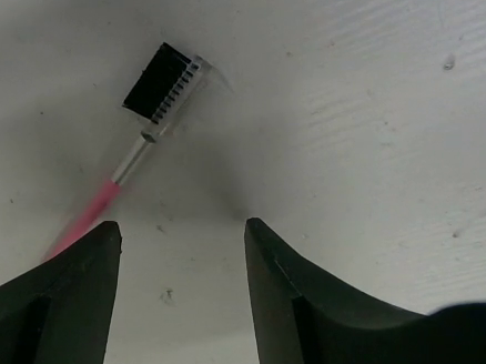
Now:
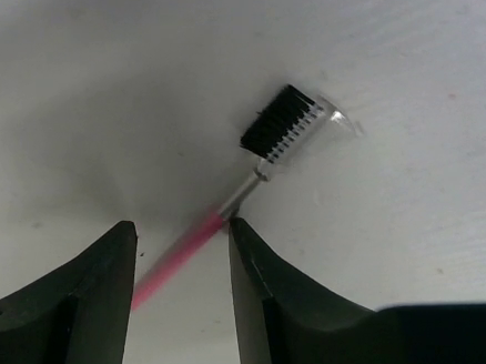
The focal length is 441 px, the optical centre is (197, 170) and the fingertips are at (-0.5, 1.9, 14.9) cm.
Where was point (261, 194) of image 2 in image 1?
[152, 157]
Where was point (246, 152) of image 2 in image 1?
[133, 113]
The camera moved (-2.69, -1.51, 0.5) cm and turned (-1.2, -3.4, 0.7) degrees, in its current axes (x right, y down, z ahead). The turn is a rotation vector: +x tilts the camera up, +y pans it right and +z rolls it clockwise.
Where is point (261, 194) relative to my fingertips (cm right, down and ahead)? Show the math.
Match in image 1: (152, 157)
Lens distortion: small
Without the rotation = (152, 157) rotated by (1.2, 3.4, -0.7) degrees = (178, 148)
Parallax in x = 178 - 261 = -83 px
Pixels from centre = 178 - 197 = -19 px
Depth = (focal length · move right - pixels from centre · move ahead) / parallax = (441 · (-2.69) - (-19) · 0.5) / (-83) = (-1186.29 - (-9.5)) / (-83) = -1176.79 / (-83) = 14.2 cm
Right of the camera = (x - centre x) · depth / focal length = (261 - 197) · 14.2 / 441 = 2.1 cm
Down from the camera = (y - centre y) · depth / focal length = (194 - 170) · 14.2 / 441 = 0.8 cm
From the fingertips = (right, down, depth) - fingertips = (2.1, 0.8, 14.2) - (-0.5, 1.9, 14.9) = (2.6, -1.1, -0.7) cm
If I closed now, would that point be between the fingertips? maybe
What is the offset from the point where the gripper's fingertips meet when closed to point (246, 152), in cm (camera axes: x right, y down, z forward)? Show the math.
Match in image 1: (133, 113)
Lens distortion: small
Without the rotation = (133, 113) rotated by (1.2, 3.4, -0.7) degrees = (159, 105)
Parallax in x = 159 - 246 = -87 px
Pixels from centre = 159 - 197 = -38 px
Depth = (focal length · move right - pixels from centre · move ahead) / parallax = (441 · (-2.69) - (-38) · 0.5) / (-87) = (-1186.29 - (-19)) / (-87) = -1167.29 / (-87) = 13.4 cm
Right of the camera = (x - centre x) · depth / focal length = (246 - 197) · 13.4 / 441 = 1.5 cm
Down from the camera = (y - centre y) · depth / focal length = (152 - 170) · 13.4 / 441 = -0.5 cm
From the fingertips = (right, down, depth) - fingertips = (1.5, -0.5, 13.4) - (-0.5, 1.9, 14.9) = (2.0, -2.4, -1.5) cm
If I closed now, would that point be between the fingertips? no
